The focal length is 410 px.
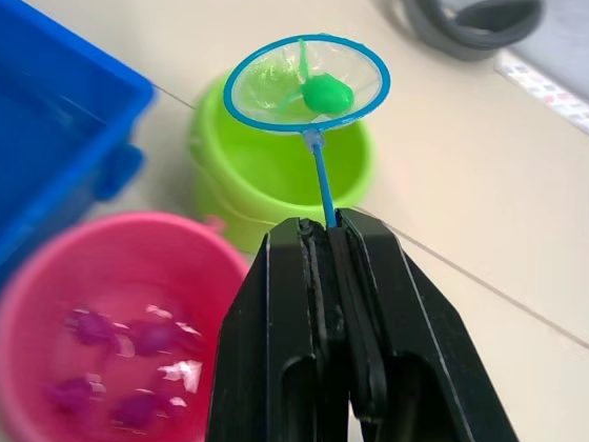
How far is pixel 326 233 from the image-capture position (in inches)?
3.12

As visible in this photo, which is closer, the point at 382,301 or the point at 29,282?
the point at 382,301

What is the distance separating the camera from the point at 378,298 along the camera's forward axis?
61 millimetres

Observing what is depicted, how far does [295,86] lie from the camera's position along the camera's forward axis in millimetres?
193

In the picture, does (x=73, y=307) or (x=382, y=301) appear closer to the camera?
(x=382, y=301)

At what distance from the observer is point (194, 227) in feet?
0.711

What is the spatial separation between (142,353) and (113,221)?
0.087 m

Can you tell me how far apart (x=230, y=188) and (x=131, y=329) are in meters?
0.102

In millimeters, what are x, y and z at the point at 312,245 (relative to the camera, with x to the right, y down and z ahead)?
(3, 4, 76)

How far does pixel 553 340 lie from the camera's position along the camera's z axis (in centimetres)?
40.7

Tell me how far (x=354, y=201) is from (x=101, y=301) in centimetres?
16.1

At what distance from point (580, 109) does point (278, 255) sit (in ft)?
2.388

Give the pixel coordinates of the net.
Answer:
(306, 83)

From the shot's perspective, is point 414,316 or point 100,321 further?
point 100,321

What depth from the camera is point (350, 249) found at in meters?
0.074

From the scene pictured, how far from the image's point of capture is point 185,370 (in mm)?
248

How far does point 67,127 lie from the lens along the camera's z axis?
29.2 centimetres

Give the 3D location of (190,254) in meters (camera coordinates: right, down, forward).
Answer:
(-0.058, 0.018, 0.230)
